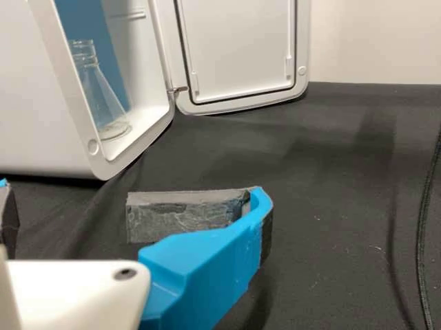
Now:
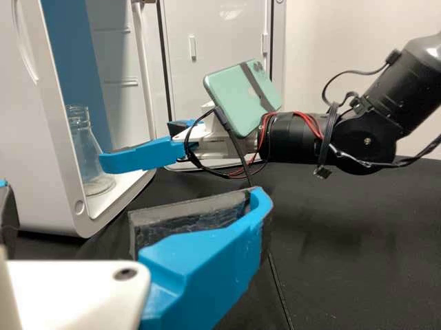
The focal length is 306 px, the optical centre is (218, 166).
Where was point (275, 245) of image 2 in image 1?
[307, 180]
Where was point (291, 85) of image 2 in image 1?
[319, 10]
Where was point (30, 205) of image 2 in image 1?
[42, 148]
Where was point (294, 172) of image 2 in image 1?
[324, 108]
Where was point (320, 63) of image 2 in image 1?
out of view
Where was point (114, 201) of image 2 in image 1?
[130, 144]
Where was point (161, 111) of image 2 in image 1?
[173, 46]
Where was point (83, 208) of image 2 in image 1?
[98, 148]
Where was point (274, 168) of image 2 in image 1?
[301, 107]
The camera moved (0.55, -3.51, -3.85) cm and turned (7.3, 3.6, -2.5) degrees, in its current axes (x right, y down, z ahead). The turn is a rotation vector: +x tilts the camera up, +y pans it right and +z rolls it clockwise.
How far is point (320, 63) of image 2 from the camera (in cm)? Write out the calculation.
Same point in image 1: out of view, so can't triangulate
Depth by eye ≈ 67.4 cm
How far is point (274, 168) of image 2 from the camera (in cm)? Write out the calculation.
Same point in image 1: (301, 107)
Lens distortion: small
Corrected for the turn = (301, 107) rotated by (-7.3, -3.6, 2.5) degrees = (281, 150)
Disparity in y = 150 - 168 = -18 px
Pixels from centre = 150 - 166 = -16 px
Depth = (focal length · move down - pixels from centre · move ahead) / disparity = (306 · (-3.51) - (-16) · (-3.85)) / (-18) = (-1074.06 - 61.6) / (-18) = -1135.66 / (-18) = 63.1 cm
